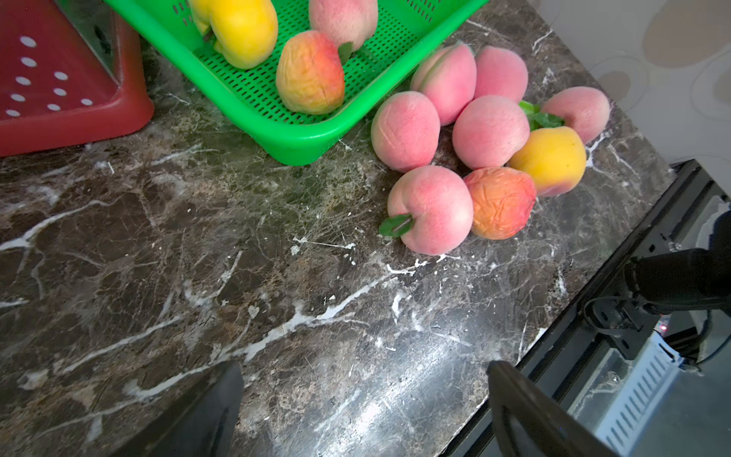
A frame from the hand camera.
**What is the projected distance from the fingertips to the glossy green perforated basket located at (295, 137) along the approach direction?**
around 127 mm

**What is the projected distance from the fingertips to the pink fuzzy peach located at (404, 129) along the approach direction?**
around 205 mm

**What is the projected distance from the fingertips to the orange-red peach located at (310, 77) along the approach direction?**
around 219 mm

**How much lateral travel brings the tool tip in line with the pink fuzzy peach located at (404, 129)?**
41 mm right

